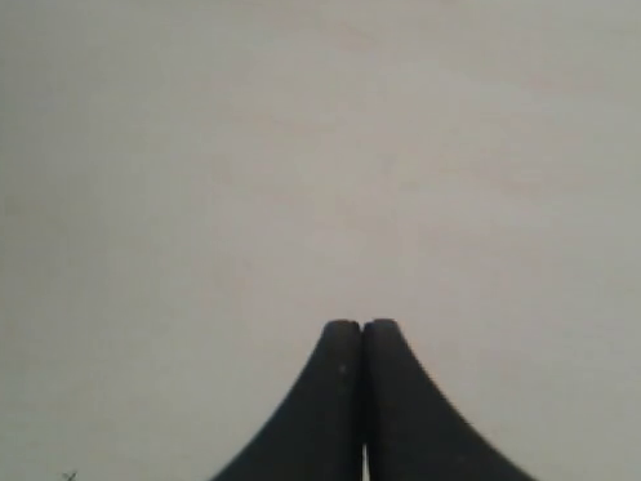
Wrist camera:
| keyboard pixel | No keyboard in view. |
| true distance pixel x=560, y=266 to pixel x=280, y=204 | 126mm. |
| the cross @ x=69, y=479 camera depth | 315mm. |
